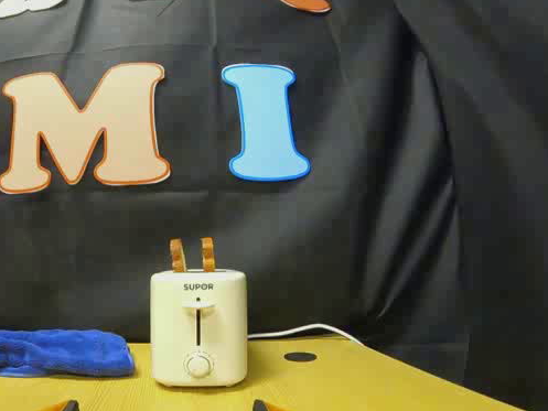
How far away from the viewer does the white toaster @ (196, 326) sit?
42.0 centimetres
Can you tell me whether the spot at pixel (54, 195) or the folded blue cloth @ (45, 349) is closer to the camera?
the folded blue cloth @ (45, 349)
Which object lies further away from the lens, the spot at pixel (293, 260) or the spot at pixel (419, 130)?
the spot at pixel (419, 130)
